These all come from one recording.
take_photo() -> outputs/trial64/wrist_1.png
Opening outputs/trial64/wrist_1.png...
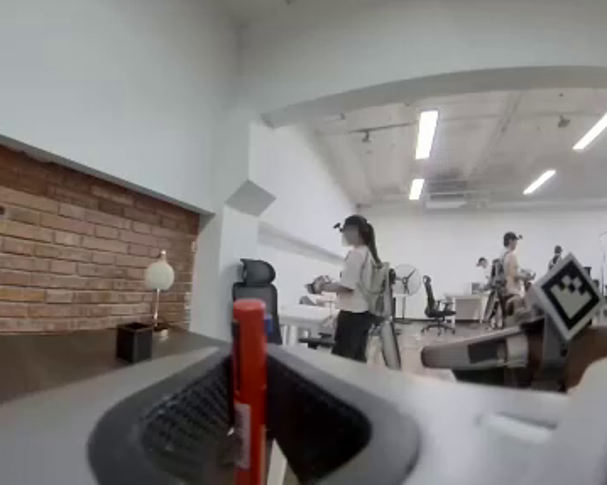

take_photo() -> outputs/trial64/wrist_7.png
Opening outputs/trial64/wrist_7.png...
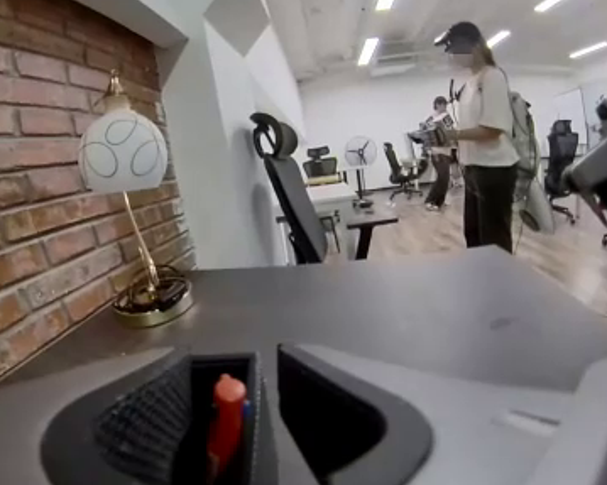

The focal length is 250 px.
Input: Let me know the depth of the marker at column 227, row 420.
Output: 0.3 feet
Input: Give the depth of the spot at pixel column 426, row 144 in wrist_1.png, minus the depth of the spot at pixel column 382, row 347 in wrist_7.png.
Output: 10.1 feet
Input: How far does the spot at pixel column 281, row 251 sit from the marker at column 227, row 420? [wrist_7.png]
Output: 3.8 feet
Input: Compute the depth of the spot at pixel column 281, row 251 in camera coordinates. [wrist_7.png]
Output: 4.0 feet
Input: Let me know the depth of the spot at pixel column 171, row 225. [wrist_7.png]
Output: 2.2 feet
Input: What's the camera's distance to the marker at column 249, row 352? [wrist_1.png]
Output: 0.3 feet
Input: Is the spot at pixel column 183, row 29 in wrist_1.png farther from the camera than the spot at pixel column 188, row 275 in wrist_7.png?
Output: Yes
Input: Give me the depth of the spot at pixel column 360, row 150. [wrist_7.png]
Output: 17.2 feet
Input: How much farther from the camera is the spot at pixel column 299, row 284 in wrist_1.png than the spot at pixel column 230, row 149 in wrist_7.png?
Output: 8.5 feet
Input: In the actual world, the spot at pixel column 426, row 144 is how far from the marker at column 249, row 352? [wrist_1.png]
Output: 13.0 feet
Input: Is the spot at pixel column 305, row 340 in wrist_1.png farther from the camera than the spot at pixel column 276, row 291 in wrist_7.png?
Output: Yes
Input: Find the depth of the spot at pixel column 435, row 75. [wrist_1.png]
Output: 4.0 feet
